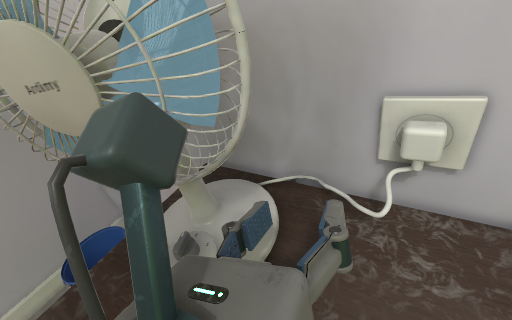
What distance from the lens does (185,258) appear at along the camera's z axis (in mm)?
123

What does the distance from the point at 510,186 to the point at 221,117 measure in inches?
15.36

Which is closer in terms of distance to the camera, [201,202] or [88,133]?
[88,133]

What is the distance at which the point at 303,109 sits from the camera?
318 millimetres

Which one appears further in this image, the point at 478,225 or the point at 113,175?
the point at 478,225

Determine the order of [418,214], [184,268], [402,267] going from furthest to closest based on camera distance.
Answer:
[418,214]
[402,267]
[184,268]

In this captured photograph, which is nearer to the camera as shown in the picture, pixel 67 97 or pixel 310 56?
pixel 67 97

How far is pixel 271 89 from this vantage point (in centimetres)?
32.6

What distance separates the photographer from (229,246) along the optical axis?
6.09 inches

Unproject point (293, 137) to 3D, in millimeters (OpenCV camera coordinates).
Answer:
(58, -35, 357)

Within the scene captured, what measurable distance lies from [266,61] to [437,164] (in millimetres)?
238

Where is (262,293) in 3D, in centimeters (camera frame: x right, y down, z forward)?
(0.2, 5.1, 8.8)

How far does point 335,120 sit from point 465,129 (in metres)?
0.129

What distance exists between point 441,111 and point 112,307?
0.451 m

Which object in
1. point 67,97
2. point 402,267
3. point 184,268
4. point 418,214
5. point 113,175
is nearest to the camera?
point 113,175

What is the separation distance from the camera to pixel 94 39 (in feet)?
0.571

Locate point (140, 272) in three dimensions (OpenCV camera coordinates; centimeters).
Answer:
(-3.6, 3.5, 7.1)

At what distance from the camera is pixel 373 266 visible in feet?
0.877

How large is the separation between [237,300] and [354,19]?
259mm

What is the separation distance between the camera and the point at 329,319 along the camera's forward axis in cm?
23.6

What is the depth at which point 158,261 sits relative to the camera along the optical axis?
0.234 ft

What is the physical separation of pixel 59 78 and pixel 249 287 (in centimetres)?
17.2

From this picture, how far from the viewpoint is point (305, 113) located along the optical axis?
12.60 inches
